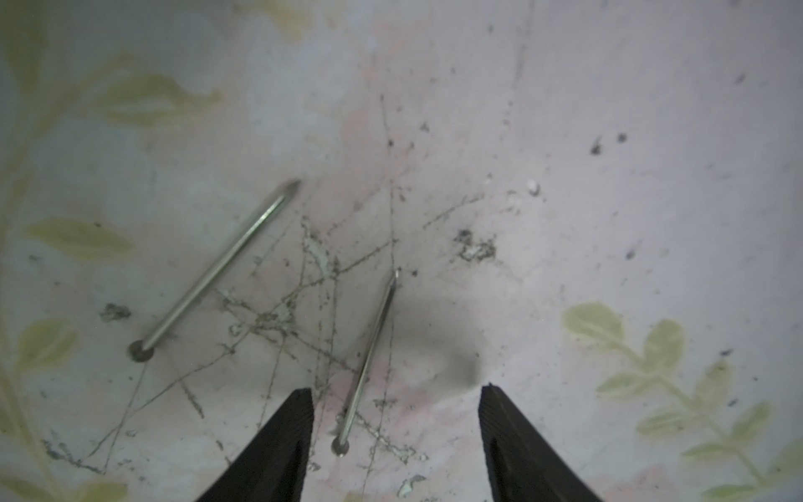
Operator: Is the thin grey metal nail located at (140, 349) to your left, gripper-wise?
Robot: Yes.
